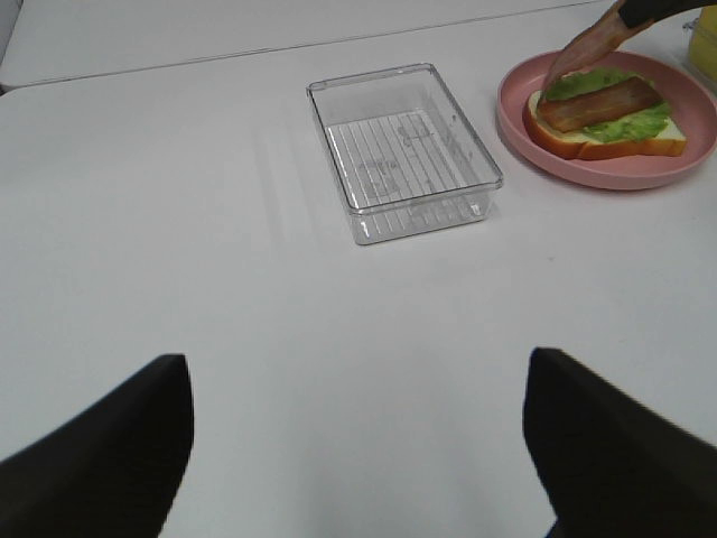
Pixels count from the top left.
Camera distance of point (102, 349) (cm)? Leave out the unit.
41.5
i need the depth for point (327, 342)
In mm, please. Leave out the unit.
414
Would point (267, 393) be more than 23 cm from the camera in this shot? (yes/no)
Yes
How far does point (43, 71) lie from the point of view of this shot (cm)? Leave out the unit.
67.2
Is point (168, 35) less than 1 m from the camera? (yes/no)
Yes
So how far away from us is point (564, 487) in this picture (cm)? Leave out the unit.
10.3
